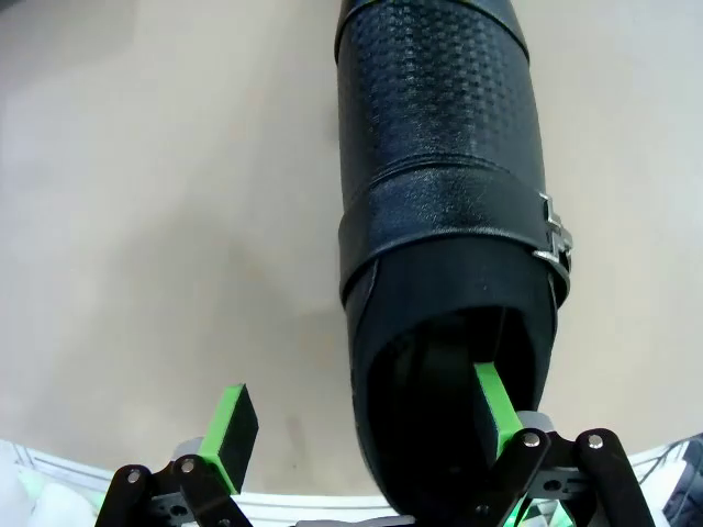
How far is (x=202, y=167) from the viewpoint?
0.179 metres

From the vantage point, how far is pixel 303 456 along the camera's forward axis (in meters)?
0.227

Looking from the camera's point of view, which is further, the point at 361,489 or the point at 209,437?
the point at 361,489

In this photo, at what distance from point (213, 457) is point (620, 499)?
0.352 feet

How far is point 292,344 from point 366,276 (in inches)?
4.23

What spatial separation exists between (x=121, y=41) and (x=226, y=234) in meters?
0.123

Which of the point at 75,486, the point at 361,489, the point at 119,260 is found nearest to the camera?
the point at 119,260

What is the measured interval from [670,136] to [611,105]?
0.160ft

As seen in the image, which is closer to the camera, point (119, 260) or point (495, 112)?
point (495, 112)

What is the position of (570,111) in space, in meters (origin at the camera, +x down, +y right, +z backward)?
(-0.081, 0.108, -0.170)

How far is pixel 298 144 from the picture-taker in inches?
6.95

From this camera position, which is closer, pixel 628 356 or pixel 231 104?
pixel 231 104

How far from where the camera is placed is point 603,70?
0.163 meters

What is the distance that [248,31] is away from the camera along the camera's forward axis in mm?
160

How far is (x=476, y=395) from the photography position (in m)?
0.119

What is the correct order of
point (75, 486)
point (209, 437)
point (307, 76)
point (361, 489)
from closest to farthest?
point (209, 437), point (307, 76), point (361, 489), point (75, 486)

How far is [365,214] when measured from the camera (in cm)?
11.3

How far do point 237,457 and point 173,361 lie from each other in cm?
11.5

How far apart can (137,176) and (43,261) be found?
9.2 centimetres

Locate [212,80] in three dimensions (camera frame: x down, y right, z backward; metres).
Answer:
(-0.092, -0.069, -0.167)

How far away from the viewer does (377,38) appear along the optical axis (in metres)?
0.122

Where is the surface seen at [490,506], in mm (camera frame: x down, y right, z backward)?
(52, 30, -75)

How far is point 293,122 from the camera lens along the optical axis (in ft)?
0.569
